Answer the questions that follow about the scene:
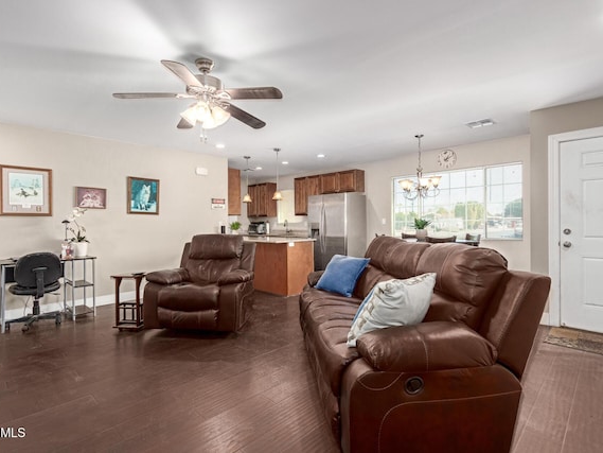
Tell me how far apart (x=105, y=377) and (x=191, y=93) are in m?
2.27

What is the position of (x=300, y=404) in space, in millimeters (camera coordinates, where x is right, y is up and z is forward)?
(-10, -1128, 2064)

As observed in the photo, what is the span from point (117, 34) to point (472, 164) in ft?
17.3

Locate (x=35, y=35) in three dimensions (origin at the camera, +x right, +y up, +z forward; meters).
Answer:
(-1.79, 1.28, 2.12)

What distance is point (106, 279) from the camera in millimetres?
4722

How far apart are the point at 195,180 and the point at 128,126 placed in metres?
1.75

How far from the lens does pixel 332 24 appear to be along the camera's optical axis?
2122 mm

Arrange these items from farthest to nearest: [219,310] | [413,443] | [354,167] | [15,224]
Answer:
[354,167], [15,224], [219,310], [413,443]

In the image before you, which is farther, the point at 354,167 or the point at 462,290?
the point at 354,167

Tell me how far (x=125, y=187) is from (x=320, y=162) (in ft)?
12.2

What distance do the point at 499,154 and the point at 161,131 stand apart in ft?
16.7

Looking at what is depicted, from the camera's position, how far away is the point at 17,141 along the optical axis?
3980mm

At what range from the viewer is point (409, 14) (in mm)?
2033

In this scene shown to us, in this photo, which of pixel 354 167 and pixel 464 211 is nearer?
pixel 464 211

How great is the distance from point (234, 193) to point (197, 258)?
3.26 m

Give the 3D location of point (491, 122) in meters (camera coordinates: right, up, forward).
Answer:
(2.42, 1.33, 4.27)

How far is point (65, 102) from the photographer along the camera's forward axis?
3.28 metres

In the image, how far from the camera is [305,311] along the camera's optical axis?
281 cm

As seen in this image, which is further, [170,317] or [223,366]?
[170,317]

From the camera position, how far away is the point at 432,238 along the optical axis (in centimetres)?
435

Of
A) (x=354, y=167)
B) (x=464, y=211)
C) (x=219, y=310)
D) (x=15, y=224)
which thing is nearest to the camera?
(x=219, y=310)

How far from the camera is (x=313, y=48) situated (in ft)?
7.85

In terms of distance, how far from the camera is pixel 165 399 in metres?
2.11
